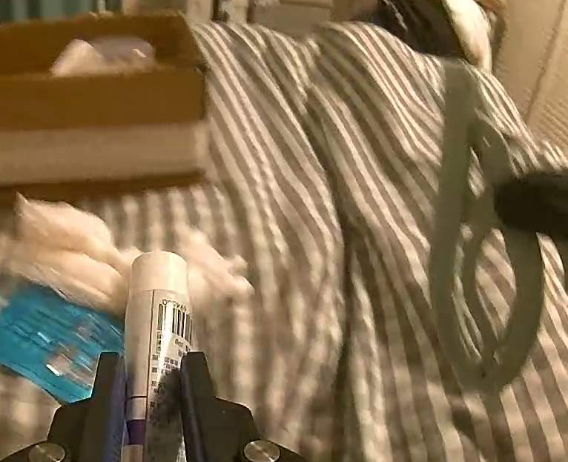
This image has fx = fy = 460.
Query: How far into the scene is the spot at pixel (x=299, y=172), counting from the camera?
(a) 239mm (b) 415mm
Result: b
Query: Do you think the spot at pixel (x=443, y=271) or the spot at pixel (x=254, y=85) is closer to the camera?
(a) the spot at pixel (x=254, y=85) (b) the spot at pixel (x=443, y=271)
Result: b
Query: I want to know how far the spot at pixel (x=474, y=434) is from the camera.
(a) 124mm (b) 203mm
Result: b
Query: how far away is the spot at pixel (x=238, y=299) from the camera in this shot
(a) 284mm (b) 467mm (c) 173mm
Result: a
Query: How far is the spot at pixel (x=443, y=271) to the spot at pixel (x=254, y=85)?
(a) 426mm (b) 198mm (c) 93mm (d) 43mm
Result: a
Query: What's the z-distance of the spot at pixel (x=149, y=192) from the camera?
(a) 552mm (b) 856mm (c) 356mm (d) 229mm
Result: c
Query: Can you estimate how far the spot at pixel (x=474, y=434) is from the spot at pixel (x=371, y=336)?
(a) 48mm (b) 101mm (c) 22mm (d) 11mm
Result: b
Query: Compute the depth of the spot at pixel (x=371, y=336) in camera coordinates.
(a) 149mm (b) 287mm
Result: b
